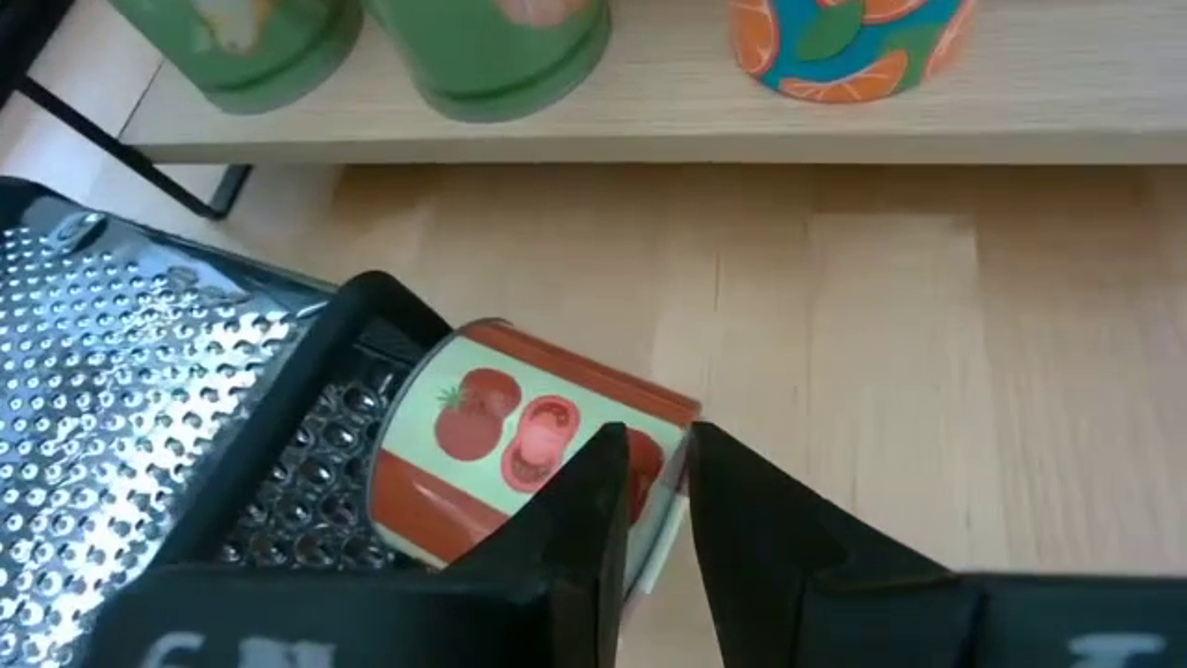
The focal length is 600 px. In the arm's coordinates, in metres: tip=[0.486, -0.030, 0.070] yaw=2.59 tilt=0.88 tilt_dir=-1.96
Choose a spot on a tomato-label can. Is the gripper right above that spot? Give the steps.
Tomato-label can: pixel (501, 446)
Where the gripper would land: (654, 445)
Error right in the image ≈ -0.030 m
Error up in the image ≈ 0.003 m
Image right, in the arm's axes = (cos(yaw), sin(yaw)) = (cos(2.59), sin(2.59)) = (-0.852, 0.524)
Image up, in the arm's axes = (-sin(yaw), cos(yaw)) = (-0.524, -0.852)
Move = error right × image right + error up × image up = -0.030 × (-0.852, 0.524) + 0.003 × (-0.524, -0.852) = (0.024, -0.018) m
New position = tip + move = (0.486, -0.030) + (0.024, -0.018) = (0.510, -0.048) m
Distance to move = √(0.024² + (-0.018)²) = 0.030 m
Lined up (within 0.02 m)? 0.030 ≥ 0.02, so no
